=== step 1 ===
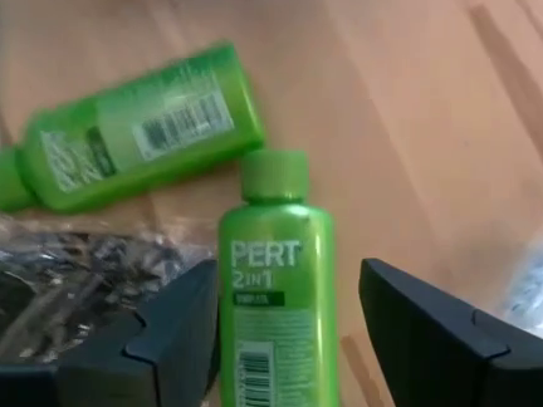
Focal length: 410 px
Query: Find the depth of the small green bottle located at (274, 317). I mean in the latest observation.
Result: about 10.8 cm
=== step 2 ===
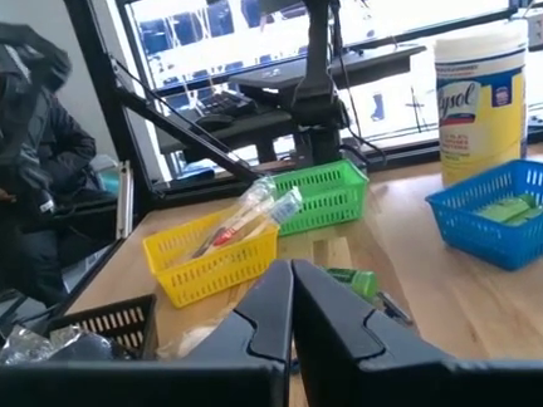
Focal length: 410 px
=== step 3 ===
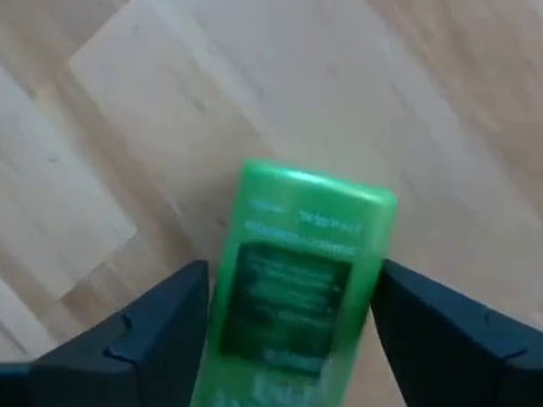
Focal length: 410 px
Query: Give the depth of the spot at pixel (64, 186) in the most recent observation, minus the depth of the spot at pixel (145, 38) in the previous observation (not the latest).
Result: -322.5 cm
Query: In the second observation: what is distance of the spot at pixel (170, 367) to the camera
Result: about 3.4 cm
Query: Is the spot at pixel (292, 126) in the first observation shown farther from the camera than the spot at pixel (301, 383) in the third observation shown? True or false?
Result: true
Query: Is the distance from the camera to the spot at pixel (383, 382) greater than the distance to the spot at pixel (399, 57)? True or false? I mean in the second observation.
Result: false
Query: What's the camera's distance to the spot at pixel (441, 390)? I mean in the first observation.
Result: about 7.0 cm
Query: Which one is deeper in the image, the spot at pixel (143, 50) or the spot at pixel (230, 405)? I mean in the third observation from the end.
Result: the spot at pixel (143, 50)
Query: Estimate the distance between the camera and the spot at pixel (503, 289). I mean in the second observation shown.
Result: about 37.2 cm
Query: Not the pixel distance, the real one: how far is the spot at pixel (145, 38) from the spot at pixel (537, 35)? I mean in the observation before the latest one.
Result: about 275.2 cm
